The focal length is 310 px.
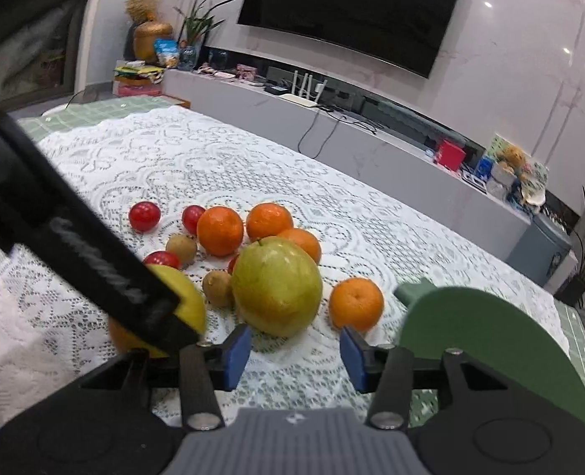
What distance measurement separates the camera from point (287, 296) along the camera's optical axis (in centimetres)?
21.0

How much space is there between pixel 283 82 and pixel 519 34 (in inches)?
57.60

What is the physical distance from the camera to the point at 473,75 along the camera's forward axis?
4.298 ft

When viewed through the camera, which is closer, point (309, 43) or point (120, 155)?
point (120, 155)

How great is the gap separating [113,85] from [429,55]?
248.4cm

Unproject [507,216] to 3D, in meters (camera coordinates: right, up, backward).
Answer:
(1.075, 0.123, -1.302)

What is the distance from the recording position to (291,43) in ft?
5.502

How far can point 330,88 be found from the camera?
170.0 cm

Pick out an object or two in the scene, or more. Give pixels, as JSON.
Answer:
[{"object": "lace tabletop", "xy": [226, 152]}]

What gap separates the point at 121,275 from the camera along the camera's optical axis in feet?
0.256

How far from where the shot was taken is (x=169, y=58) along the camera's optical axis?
184.8cm

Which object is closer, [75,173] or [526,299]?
[75,173]

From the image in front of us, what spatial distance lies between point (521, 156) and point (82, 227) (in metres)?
1.847

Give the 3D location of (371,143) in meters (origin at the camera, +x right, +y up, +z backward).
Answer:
(0.394, 0.478, -1.502)

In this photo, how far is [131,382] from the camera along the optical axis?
0.221 feet

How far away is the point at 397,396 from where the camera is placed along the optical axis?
0.064m

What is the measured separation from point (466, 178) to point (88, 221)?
65.67 inches

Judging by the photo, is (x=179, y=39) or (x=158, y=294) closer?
(x=158, y=294)
